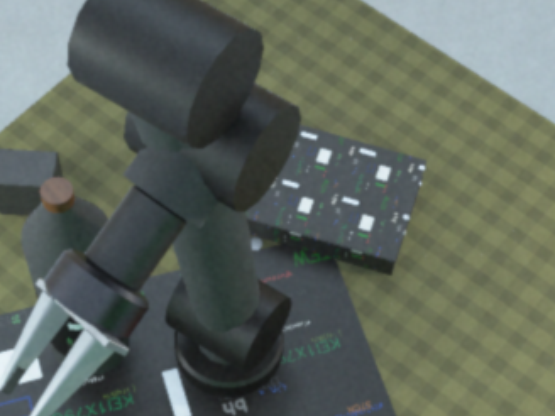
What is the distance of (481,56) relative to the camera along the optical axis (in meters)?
2.79

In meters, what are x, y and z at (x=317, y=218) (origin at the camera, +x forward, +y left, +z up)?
(1.477, -0.048, -0.013)

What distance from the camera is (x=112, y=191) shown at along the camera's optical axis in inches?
60.26

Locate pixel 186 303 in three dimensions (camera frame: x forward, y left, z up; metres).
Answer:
(1.304, 0.096, -0.101)

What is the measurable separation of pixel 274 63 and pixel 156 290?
0.37 metres

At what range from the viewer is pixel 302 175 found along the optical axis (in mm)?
1511

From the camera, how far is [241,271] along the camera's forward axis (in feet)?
3.85

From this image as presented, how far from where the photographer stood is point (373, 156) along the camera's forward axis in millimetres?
1529

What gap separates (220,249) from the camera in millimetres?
1106

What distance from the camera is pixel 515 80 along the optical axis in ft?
9.04

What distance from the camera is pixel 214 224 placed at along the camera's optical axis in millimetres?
1058

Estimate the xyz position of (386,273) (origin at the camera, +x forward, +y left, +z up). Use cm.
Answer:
(147.6, -13.1, -7.8)

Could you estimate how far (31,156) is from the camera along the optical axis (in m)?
1.47
